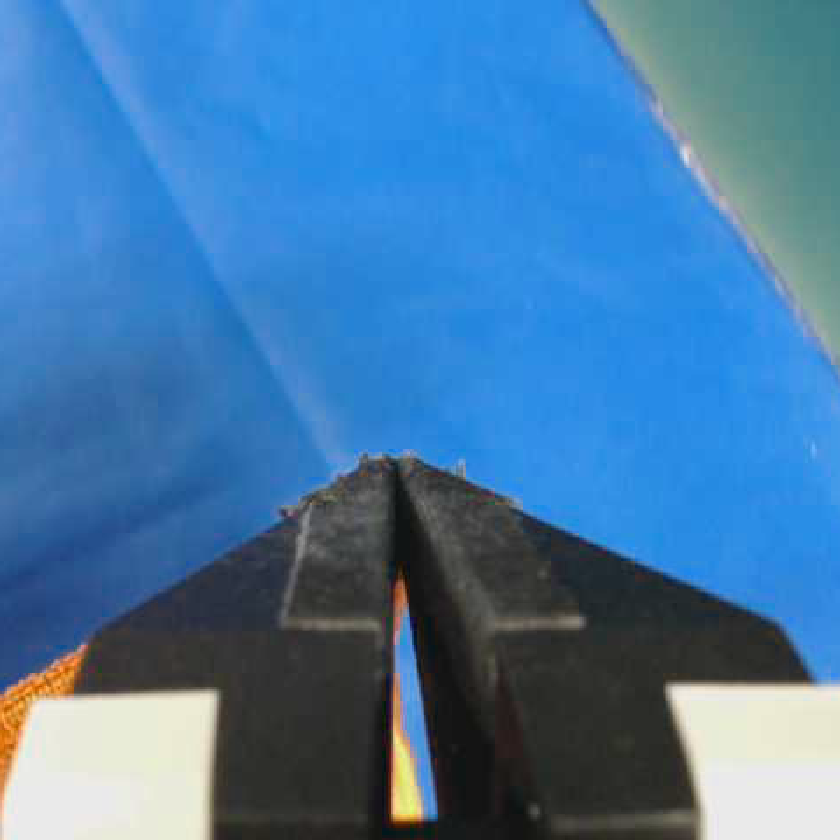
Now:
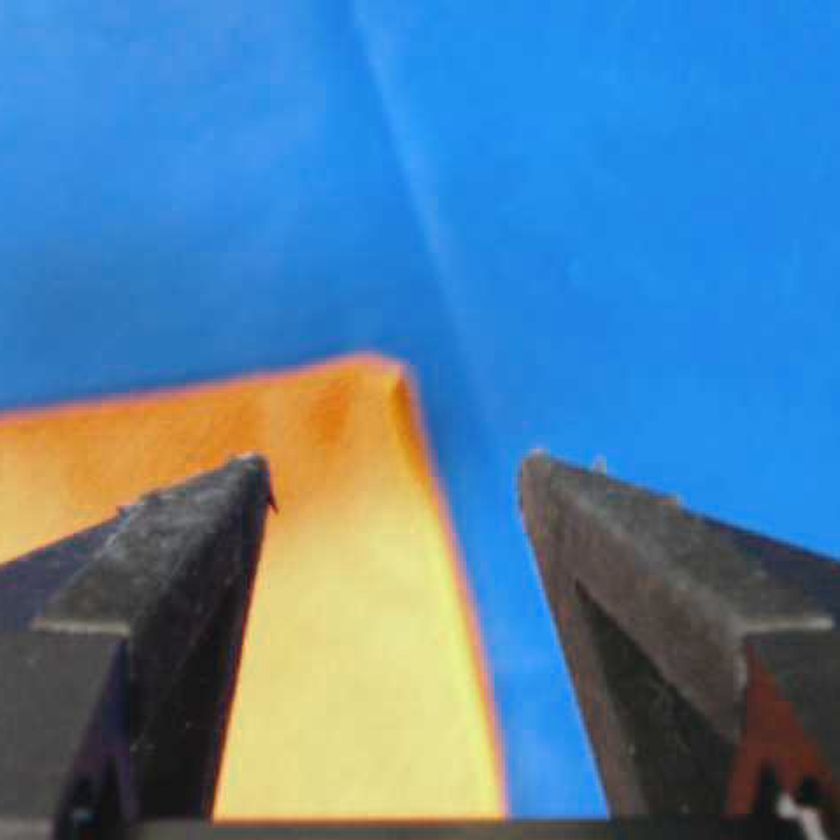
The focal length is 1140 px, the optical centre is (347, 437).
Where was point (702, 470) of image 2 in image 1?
[343, 251]
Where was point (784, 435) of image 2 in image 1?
[406, 205]
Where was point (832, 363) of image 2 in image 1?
[434, 137]
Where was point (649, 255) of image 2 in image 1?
[259, 86]
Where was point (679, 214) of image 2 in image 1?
[278, 46]
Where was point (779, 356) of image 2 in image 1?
[389, 142]
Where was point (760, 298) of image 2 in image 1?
[362, 99]
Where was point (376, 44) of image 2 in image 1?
out of view
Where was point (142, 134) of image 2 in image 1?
out of view
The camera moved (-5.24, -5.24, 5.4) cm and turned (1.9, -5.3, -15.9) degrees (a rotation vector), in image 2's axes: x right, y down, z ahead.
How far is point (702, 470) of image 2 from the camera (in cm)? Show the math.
Same point in image 1: (343, 251)
Lens distortion: small
Corrected for the turn = (343, 251) rotated by (-1.9, 5.3, 15.9) degrees = (493, 309)
Parallax in x = 493 − 702 = -209 px
Pixels from centre = 493 − 347 = 146 px
Depth = (focal length × move right − pixels from centre × move ahead) ÷ parallax = (1140 × (-5.24) − 146 × 5.4) ÷ (-209) = (-5973.6 − 788.4) ÷ (-209) = -6762 ÷ (-209) = 32.4 cm
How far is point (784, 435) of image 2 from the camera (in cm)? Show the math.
Same point in image 1: (406, 205)
Lens distortion: small
Corrected for the turn = (406, 205) rotated by (-1.9, 5.3, 15.9) degrees = (567, 281)
Parallax in x = 567 − 784 = -217 px
Pixels from centre = 567 − 347 = 220 px
Depth = (focal length × move right − pixels from centre × move ahead) ÷ parallax = (1140 × (-5.24) − 220 × 5.4) ÷ (-217) = (-5973.6 − 1188) ÷ (-217) = -7161.6 ÷ (-217) = 33.0 cm
